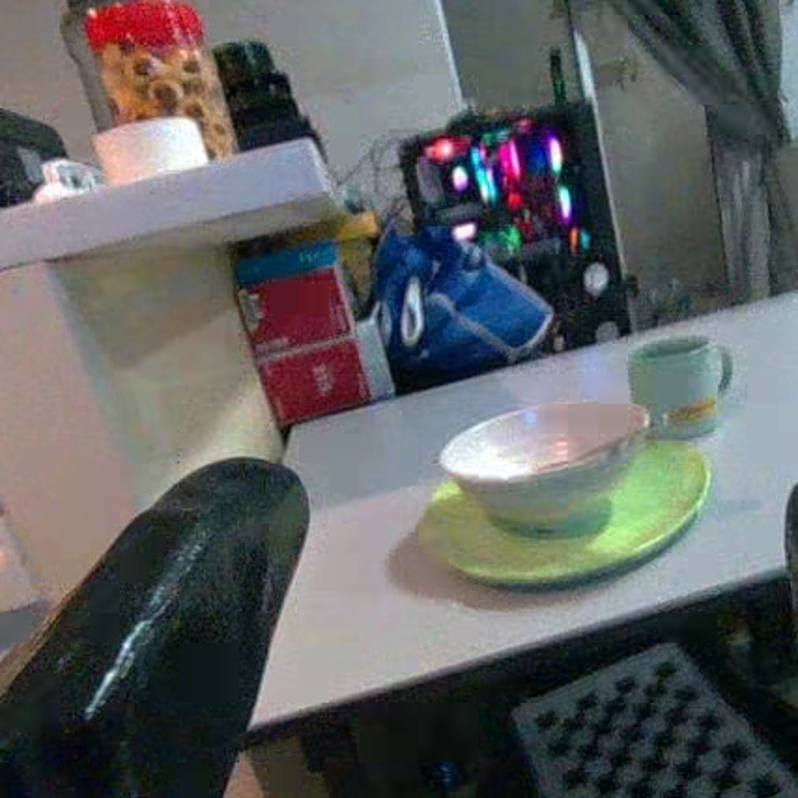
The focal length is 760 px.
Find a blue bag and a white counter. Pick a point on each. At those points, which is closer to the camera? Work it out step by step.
Blue bag: at (451, 314), depth ≈ 115.9 cm
White counter: at (107, 210), depth ≈ 50.6 cm
Comparison: 50.6 < 115.9
Closer to the camera: white counter
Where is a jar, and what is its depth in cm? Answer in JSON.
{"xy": [163, 70], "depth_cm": 62.7}
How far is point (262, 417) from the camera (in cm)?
102.9
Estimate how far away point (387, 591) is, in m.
0.53
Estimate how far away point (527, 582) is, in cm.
47.4
